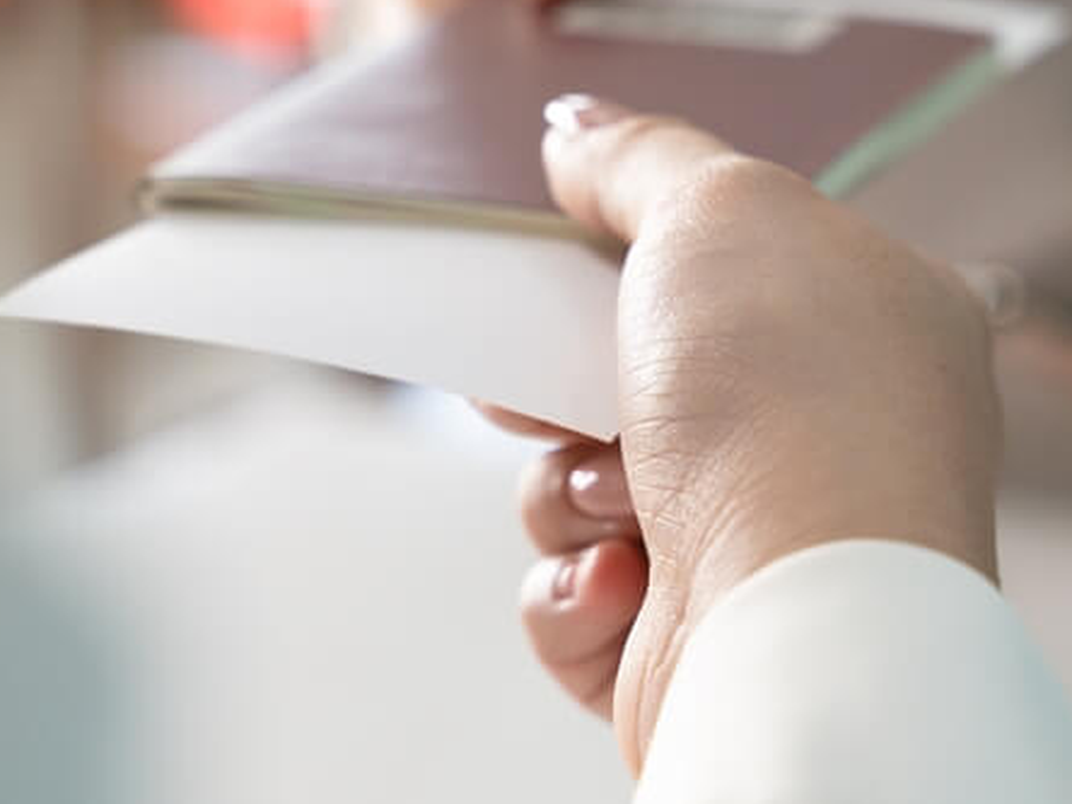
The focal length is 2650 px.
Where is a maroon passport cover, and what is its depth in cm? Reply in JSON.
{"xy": [503, 88], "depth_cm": 39.6}
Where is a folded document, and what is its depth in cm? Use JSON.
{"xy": [459, 177], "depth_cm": 36.6}
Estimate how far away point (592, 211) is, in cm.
35.5
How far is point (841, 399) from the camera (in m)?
0.313
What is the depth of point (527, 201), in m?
0.360
